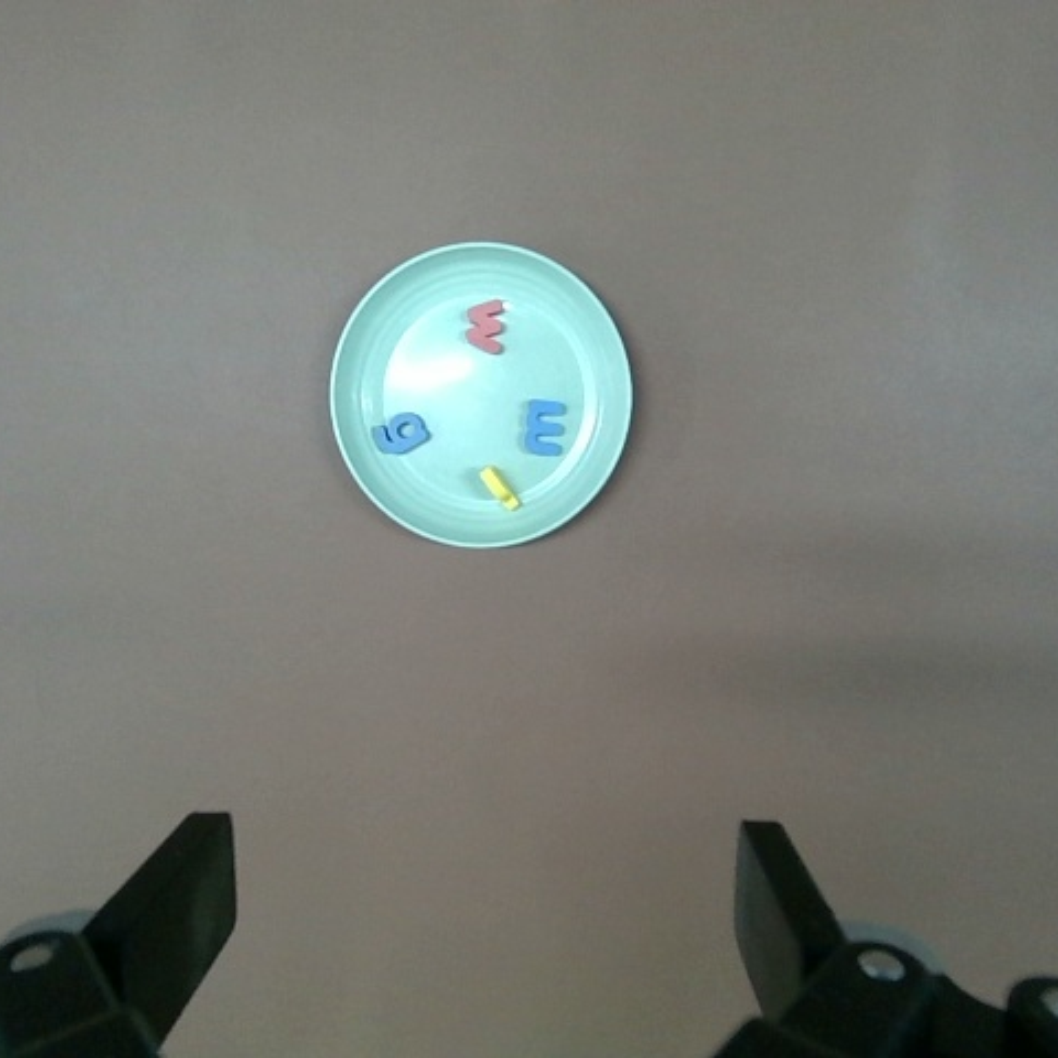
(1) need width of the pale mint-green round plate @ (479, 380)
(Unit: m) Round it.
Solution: 0.20
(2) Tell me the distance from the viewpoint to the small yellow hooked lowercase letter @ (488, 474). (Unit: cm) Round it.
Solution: 58
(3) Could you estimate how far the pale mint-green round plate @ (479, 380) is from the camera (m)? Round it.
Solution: 0.58
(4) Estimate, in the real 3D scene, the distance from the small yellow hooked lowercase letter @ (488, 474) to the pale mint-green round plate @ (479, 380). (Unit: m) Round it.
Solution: 0.06
